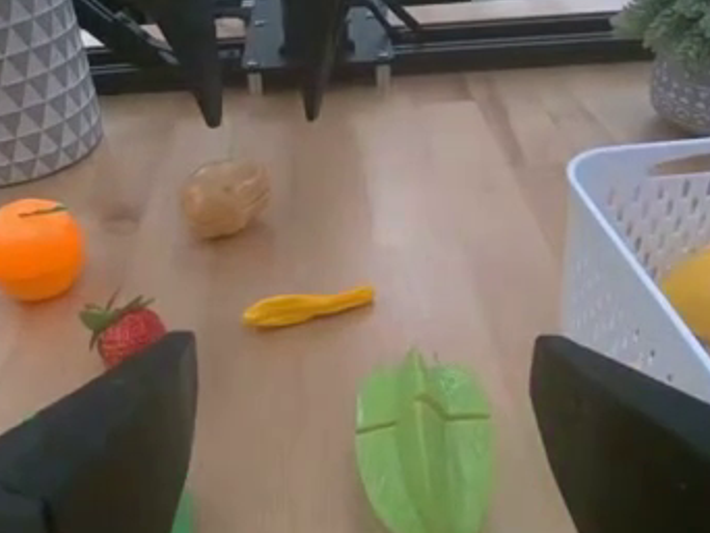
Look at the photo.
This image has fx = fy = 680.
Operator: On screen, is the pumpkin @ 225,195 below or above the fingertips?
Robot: Above
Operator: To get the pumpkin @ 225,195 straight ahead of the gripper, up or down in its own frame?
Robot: down
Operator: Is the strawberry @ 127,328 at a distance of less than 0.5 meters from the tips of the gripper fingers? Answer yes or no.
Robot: Yes
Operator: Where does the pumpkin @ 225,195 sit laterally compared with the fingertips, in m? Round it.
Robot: left: 0.05
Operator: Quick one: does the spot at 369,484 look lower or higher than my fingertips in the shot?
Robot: Lower
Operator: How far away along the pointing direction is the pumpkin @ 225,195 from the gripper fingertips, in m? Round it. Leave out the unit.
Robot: 0.28
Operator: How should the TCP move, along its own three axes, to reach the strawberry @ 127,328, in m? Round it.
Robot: left: 0.09 / down: 0.08 / forward: 0.18
